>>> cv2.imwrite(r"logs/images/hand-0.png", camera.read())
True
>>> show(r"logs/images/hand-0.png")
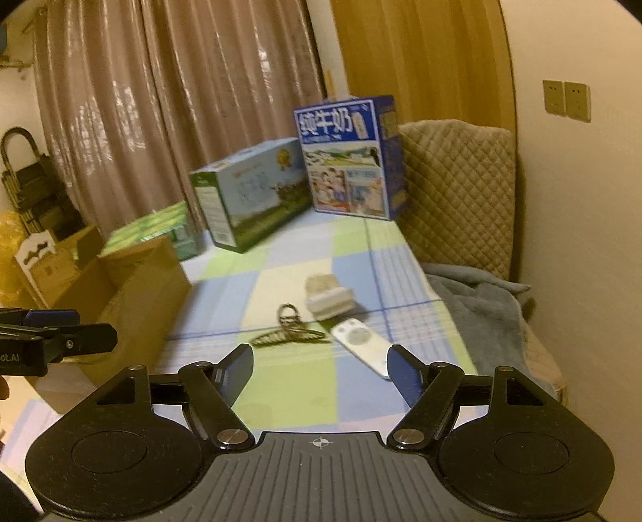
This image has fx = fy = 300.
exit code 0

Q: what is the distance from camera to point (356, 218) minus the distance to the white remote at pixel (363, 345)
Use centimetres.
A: 34.3 cm
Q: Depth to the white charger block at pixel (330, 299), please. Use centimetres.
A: 39.4 cm
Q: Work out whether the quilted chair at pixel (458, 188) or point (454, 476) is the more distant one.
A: the quilted chair at pixel (458, 188)
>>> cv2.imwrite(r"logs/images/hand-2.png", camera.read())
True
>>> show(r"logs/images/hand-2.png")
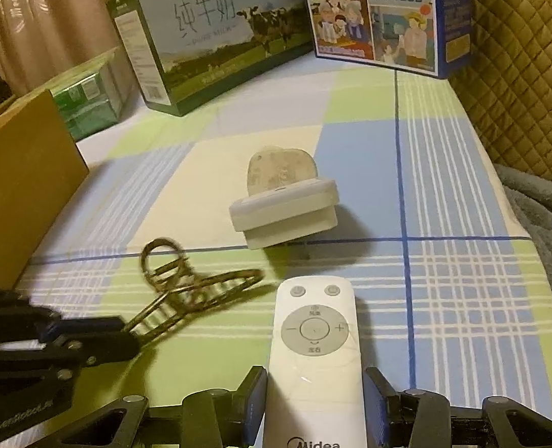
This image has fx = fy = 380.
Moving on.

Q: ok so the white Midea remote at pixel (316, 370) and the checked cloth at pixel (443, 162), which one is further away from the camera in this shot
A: the checked cloth
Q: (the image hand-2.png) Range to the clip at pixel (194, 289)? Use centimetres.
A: 25.1 cm
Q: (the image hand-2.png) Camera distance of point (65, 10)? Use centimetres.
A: 131.1 cm
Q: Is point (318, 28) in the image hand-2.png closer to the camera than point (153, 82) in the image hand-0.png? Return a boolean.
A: true
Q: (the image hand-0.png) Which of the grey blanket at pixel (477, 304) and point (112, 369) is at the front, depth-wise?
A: point (112, 369)
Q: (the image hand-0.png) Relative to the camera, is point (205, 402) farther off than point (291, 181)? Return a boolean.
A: false
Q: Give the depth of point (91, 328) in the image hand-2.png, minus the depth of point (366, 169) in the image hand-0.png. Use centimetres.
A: -42.9 cm
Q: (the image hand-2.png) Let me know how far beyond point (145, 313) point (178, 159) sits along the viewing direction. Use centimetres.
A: 16.6 cm
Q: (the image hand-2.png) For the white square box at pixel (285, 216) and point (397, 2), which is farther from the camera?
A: point (397, 2)
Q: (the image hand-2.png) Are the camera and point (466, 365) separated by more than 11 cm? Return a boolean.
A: true
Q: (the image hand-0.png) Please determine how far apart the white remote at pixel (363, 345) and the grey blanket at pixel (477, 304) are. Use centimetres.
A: 47.4 cm
